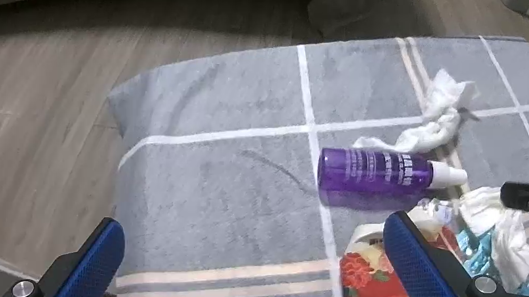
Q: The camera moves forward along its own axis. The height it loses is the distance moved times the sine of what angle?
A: ~59°
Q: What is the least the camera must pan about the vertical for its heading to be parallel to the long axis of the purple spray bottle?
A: ~83°
